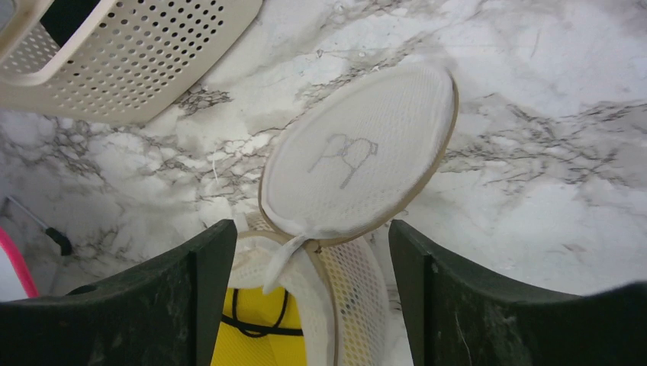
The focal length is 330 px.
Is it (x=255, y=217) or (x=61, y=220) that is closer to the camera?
(x=255, y=217)

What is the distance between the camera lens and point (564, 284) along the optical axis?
24.1cm

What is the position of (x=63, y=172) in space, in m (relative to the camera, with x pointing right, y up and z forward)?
(-0.346, 0.017, 0.431)

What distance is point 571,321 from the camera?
0.046 metres

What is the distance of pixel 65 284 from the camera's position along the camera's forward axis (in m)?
0.427

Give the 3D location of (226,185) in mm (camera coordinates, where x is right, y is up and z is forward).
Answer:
(-103, 0, 343)

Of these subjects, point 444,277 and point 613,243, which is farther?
point 613,243

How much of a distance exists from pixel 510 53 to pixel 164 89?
0.316 m

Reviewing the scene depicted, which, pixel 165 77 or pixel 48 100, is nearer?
pixel 48 100

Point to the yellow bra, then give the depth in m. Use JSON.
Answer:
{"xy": [259, 344], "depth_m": 0.251}

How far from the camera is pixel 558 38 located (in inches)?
9.61

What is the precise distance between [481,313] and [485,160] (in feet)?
0.728

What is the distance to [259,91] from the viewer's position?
0.331 meters

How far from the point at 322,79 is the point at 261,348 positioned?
0.234 meters

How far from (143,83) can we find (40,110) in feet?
0.280

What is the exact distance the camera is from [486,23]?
0.857 ft

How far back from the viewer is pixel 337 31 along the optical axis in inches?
11.96

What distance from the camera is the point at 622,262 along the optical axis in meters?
0.229
